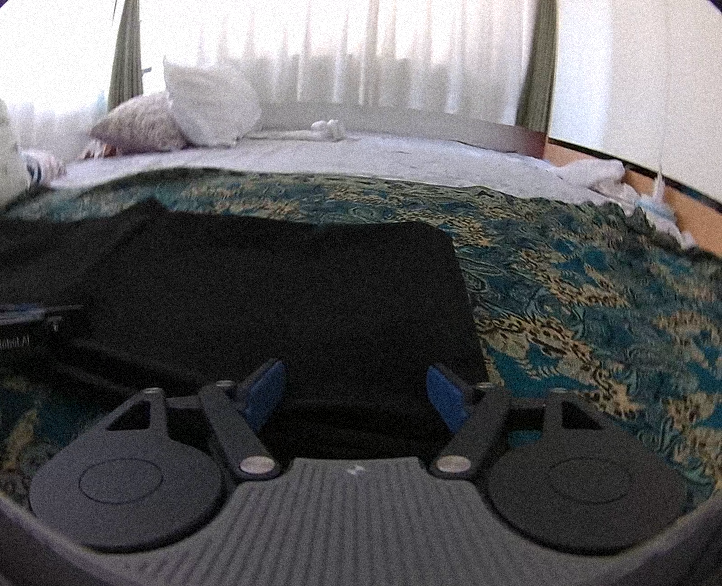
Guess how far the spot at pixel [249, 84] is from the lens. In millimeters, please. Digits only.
1307
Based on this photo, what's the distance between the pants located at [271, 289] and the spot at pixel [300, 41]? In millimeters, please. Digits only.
1642
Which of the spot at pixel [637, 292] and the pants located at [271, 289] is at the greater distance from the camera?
spot at pixel [637, 292]
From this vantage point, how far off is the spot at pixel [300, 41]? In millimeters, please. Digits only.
1316
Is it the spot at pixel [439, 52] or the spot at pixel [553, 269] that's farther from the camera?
spot at pixel [439, 52]
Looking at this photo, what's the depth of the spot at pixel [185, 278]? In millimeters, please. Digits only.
222
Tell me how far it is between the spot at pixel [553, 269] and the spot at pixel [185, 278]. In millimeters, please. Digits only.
338
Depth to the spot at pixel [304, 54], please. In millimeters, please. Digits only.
1351
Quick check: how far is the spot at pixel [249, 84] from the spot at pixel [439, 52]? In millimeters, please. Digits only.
932
